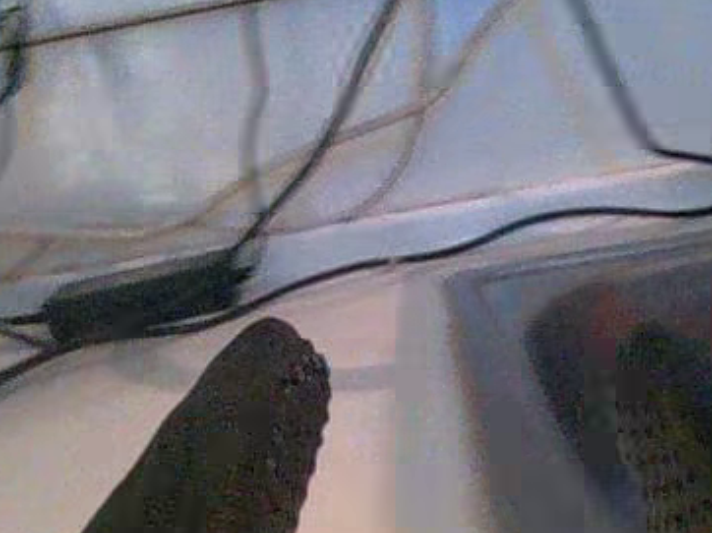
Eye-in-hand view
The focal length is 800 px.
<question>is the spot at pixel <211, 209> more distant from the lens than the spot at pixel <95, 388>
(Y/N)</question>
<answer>Y</answer>
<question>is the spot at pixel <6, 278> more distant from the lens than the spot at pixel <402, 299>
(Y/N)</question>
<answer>Y</answer>
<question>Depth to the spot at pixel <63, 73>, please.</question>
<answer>55.4 cm</answer>
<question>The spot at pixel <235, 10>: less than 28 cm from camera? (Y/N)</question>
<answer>N</answer>
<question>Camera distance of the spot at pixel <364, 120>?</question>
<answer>54.6 cm</answer>
